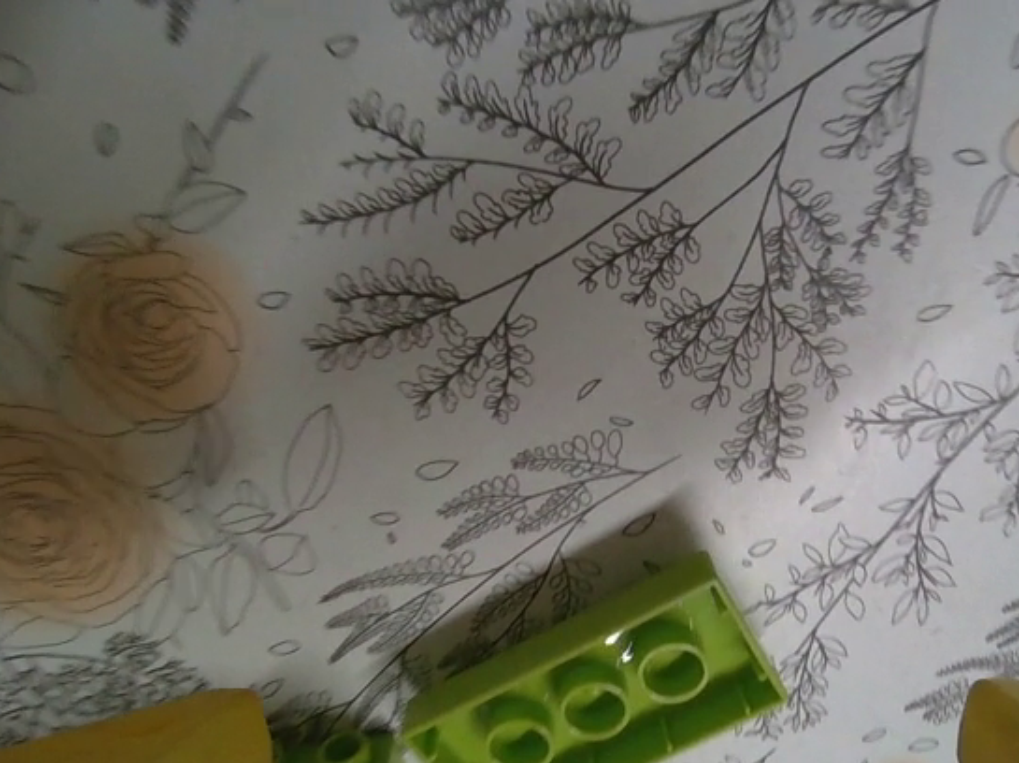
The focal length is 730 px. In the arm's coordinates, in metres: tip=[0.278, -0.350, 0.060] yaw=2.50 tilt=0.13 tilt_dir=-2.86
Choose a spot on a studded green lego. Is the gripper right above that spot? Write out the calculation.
Studded green lego: at (589, 702)
Going straight down, the gripper lands at: (592, 559)
Error right in the picture ≈ -0.002 m
Error up in the picture ≈ -0.028 m
Picture right, in the arm's axes = (cos(yaw), sin(yaw)) = (cos(2.50), sin(2.50)) = (-0.801, 0.598)
Picture up, in the arm's axes = (-sin(yaw), cos(yaw)) = (-0.598, -0.801)
Move = error right × picture right + error up × picture up = -0.002 × (-0.801, 0.598) + (-0.028) × (-0.598, -0.801) = (0.018, 0.021) m
New position = tip + move = (0.278, -0.350) + (0.018, 0.021) = (0.296, -0.329) m
Distance to move = √(0.018² + 0.021²) = 0.028 m
Lined up (within 0.02 m)? 0.028 ≥ 0.02, so no
